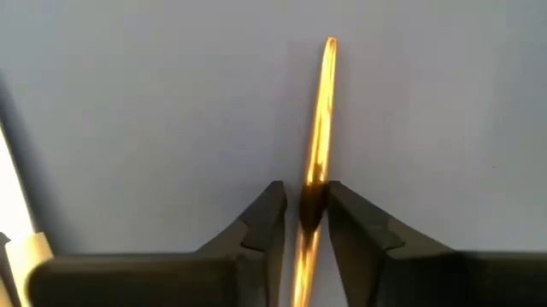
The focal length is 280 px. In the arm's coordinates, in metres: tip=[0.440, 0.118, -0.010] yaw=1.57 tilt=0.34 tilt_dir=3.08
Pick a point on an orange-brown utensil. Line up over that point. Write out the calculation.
Orange-brown utensil: pixel (323, 101)
Where the gripper would land: (300, 199)
Offset right in the picture ≈ 0.007 m
Offset up in the picture ≈ 0.036 m
Picture right, in the arm's axes = (cos(yaw), sin(yaw)) = (cos(1.57), sin(1.57)) = (0.001, 1.000)
Picture up, in the arm's axes = (-sin(yaw), cos(yaw)) = (-1.000, 0.001)
Move = offset right * picture right + offset up * picture up = 0.007 * (0.001, 1.000) + 0.036 * (-1.000, 0.001) = (-0.036, 0.007) m
Goal = tip + move = (0.440, 0.118) + (-0.036, 0.007) = (0.404, 0.125) m
Length of the move = sqrt((-0.036)^2 + 0.007^2) = 0.037 m
Lined up already (within 0.02 m)? 0.037 >= 0.02, so no
